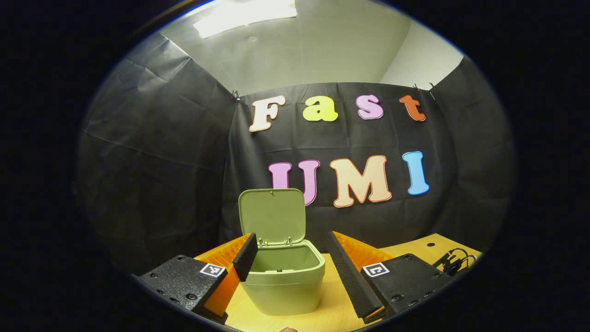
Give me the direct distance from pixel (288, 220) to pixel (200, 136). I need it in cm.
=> Roughly 64.8 centimetres.
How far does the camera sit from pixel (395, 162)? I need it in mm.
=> 674 millimetres from the camera.
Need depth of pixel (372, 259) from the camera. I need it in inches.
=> 3.0 inches or so.
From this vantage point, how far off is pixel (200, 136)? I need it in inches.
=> I'd say 25.1 inches.
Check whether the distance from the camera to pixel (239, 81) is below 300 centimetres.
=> Yes.
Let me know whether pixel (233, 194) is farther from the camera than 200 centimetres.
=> No.
